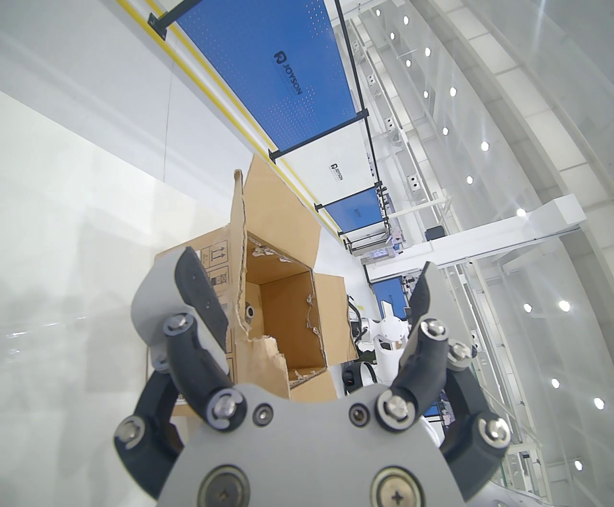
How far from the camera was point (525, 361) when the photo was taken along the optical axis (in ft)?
20.91

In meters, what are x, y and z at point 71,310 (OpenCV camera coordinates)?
(-0.287, 0.067, 0.254)

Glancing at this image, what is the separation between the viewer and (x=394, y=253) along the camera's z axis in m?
6.47

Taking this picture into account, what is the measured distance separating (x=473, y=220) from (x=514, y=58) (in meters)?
4.57

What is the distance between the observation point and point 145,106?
1.19 m

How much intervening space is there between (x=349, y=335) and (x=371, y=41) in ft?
36.81

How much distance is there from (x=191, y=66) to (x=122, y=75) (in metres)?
0.76

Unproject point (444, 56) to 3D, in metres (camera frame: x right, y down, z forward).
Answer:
(4.320, -6.463, 7.060)

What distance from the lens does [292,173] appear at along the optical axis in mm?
2940

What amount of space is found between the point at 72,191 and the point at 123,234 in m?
0.08

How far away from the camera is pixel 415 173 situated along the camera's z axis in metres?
7.70

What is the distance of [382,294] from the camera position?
6.67 m

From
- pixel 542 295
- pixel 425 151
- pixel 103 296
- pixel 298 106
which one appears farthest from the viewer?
pixel 425 151

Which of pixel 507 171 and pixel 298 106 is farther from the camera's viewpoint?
pixel 507 171

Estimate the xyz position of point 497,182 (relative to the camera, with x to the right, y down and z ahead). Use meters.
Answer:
(5.446, -2.109, 6.550)

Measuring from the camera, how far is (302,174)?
9.759 ft

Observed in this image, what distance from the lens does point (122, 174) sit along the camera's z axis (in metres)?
0.36

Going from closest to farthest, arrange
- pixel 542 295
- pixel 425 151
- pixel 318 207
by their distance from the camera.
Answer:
pixel 318 207 → pixel 542 295 → pixel 425 151

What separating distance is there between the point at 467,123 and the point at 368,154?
22.167ft

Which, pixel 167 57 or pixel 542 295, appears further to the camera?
pixel 542 295

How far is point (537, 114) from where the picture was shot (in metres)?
5.29

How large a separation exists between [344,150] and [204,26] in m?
1.67

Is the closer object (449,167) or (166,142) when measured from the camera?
(166,142)
